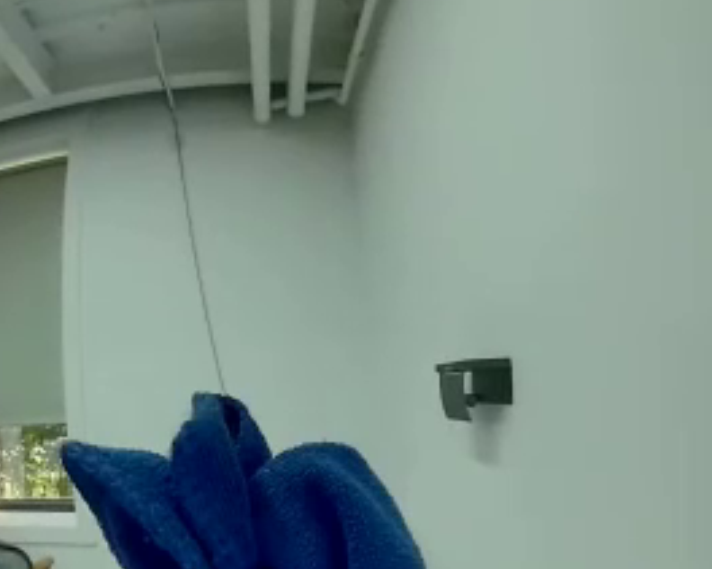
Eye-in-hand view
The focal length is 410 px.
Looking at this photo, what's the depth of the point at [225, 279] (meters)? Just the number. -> 2.00
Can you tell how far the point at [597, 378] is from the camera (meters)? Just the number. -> 0.61
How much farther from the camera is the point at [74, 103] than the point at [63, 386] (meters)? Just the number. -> 0.30
